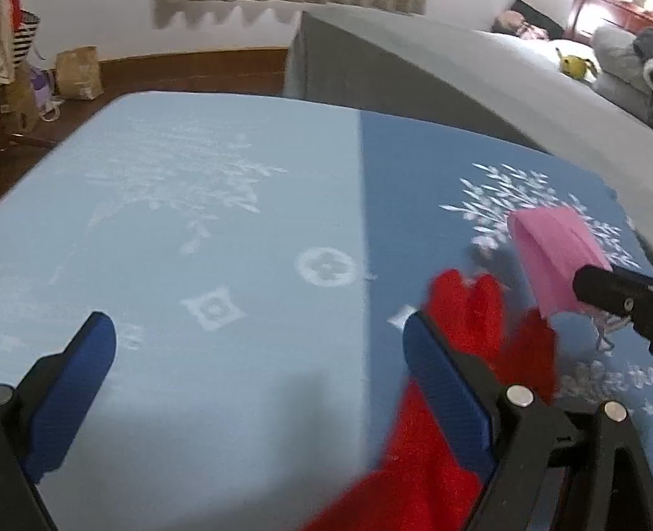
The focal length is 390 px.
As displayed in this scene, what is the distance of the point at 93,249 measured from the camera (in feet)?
0.66

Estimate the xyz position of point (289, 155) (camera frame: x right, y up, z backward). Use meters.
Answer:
(-0.029, 0.090, -0.308)

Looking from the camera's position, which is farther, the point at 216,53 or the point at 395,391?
the point at 216,53

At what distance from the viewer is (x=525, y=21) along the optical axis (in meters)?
2.11

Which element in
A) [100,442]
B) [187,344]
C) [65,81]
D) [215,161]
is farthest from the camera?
[65,81]

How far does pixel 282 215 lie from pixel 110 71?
1.92m

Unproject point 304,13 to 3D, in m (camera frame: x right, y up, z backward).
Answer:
(-0.057, 1.042, -1.367)

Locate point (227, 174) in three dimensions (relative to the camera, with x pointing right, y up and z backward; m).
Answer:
(-0.074, 0.068, -0.278)

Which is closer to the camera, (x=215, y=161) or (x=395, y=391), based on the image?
(x=395, y=391)

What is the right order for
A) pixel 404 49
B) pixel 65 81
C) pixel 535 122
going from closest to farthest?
pixel 535 122
pixel 404 49
pixel 65 81

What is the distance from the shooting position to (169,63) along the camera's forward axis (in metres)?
1.67

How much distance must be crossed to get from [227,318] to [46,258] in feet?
0.40

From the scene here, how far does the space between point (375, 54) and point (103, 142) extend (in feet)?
3.22

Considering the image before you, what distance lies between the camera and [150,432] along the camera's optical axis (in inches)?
5.47

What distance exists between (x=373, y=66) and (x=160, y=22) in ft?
4.01

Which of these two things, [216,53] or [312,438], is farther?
[216,53]

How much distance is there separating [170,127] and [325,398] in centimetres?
28.1

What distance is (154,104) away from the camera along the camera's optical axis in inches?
13.94

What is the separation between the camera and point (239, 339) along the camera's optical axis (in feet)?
0.59

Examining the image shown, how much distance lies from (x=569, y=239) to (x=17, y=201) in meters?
0.37

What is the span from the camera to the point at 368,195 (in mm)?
283

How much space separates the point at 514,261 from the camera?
0.26 m

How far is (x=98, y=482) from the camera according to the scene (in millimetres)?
116
